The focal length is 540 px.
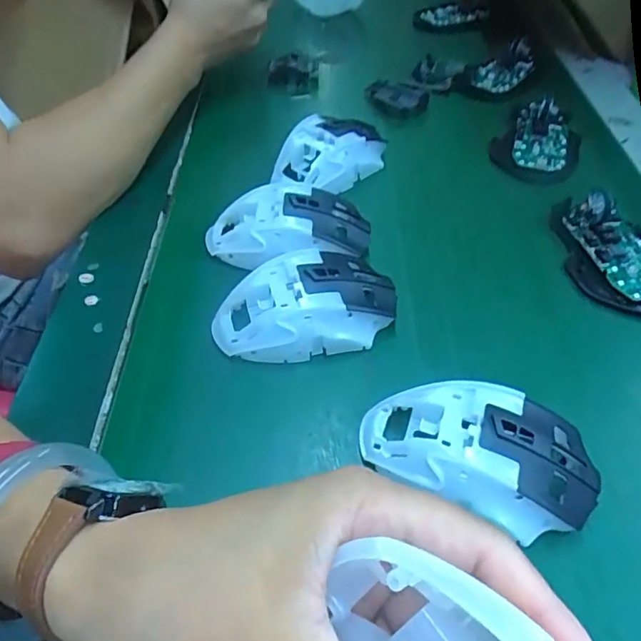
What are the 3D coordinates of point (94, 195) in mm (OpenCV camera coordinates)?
(-178, -98, 425)

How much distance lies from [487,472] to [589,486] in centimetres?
5.4

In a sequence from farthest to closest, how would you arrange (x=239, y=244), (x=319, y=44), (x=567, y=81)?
(x=319, y=44) > (x=567, y=81) > (x=239, y=244)

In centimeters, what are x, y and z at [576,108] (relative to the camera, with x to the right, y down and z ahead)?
(24.8, -20.5, 52.2)

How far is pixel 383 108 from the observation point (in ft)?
1.712

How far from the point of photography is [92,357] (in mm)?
326

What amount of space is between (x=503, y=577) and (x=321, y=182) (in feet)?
1.125

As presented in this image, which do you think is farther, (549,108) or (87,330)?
(549,108)

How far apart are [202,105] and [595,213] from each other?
374 mm

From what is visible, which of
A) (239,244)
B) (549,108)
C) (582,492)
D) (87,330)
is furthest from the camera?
(549,108)

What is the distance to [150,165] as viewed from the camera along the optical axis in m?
0.463

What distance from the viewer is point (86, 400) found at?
0.312 meters

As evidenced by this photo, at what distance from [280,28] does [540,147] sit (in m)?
0.275

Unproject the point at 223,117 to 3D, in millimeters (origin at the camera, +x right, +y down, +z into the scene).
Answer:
(-101, -212, 562)

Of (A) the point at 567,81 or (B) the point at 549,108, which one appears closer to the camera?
(B) the point at 549,108

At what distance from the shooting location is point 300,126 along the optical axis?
17.66 inches

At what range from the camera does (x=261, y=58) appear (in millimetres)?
548

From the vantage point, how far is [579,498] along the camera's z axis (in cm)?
26.0

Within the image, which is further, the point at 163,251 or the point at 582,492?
the point at 163,251

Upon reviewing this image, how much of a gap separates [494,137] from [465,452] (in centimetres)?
34.8

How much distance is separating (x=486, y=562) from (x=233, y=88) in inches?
21.09

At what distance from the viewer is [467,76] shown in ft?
1.835

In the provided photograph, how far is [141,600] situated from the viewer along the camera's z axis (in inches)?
5.20
